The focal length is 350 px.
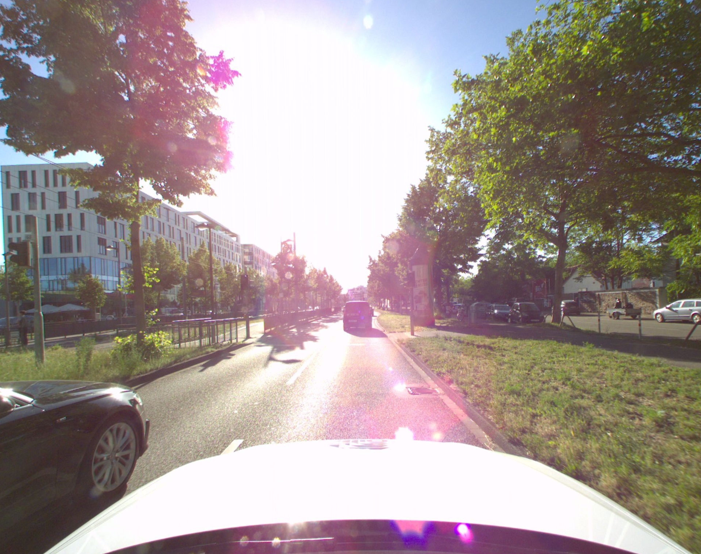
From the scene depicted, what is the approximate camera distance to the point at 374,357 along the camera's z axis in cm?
1058

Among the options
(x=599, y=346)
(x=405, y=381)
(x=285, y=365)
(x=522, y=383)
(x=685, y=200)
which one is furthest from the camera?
(x=685, y=200)

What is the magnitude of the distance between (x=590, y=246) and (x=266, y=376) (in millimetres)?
34629

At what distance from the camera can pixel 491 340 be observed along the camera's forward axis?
12.0m

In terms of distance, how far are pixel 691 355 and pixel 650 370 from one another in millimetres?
3455

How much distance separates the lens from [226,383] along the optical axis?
7.23m

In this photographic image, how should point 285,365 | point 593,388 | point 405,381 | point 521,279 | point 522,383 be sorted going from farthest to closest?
point 521,279 > point 285,365 > point 405,381 > point 522,383 > point 593,388

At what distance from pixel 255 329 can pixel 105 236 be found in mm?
52663

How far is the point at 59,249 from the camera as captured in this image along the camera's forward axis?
56.8m

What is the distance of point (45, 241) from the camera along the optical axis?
5742 cm

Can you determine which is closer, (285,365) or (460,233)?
(285,365)

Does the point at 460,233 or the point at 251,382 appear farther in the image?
the point at 460,233

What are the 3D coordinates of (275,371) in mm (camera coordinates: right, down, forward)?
(-1805, 2275, 8455)

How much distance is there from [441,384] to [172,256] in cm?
2880

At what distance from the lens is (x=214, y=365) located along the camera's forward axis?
9.54 m

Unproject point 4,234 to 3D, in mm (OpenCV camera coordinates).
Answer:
(-54415, -6529, 57071)

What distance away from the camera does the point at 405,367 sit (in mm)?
8869

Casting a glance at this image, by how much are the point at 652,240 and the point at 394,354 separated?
108ft

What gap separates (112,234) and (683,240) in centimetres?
7388

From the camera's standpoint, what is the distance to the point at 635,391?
15.8ft

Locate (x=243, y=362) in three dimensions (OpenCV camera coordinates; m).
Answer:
(-3.10, 2.46, 10.16)

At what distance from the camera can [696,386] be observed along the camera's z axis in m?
4.84

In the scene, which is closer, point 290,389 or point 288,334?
point 290,389
